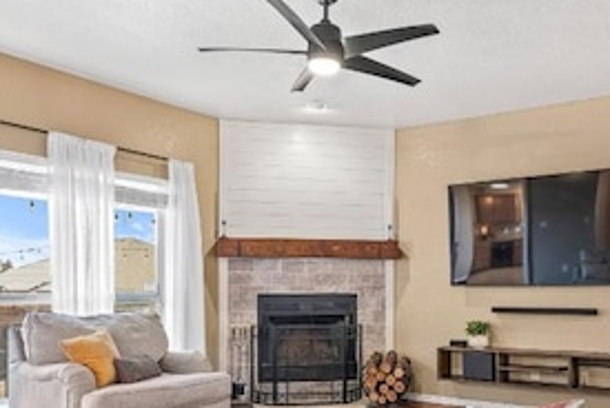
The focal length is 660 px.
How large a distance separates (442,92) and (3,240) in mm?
3474

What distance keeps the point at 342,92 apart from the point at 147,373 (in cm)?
264

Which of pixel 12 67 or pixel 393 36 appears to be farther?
pixel 12 67

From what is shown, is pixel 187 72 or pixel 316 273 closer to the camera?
pixel 187 72

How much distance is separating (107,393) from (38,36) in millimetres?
2263

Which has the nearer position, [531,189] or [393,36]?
[393,36]

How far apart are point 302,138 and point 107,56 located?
213cm

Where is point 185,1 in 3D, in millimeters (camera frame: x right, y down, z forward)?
(-629, -1073, 3806)

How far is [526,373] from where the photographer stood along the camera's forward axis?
543cm

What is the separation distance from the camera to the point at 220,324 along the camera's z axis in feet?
19.9

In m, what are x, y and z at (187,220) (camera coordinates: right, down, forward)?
(-0.99, 0.17, 5.80)

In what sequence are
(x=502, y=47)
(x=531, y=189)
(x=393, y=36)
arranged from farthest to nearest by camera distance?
(x=531, y=189)
(x=502, y=47)
(x=393, y=36)

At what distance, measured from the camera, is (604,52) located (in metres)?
4.37

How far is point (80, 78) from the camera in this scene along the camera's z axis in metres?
5.23

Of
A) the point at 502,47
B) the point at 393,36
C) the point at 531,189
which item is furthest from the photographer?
the point at 531,189

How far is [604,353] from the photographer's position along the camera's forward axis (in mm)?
5083

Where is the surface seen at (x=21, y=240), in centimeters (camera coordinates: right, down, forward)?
(-204, 30, 497)

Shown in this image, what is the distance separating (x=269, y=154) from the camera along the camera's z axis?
249 inches

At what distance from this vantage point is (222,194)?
6.22m

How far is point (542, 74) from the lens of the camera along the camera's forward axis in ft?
15.9

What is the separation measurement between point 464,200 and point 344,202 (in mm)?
1154

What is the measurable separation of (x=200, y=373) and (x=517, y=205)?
2.99 m

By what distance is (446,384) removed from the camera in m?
5.90
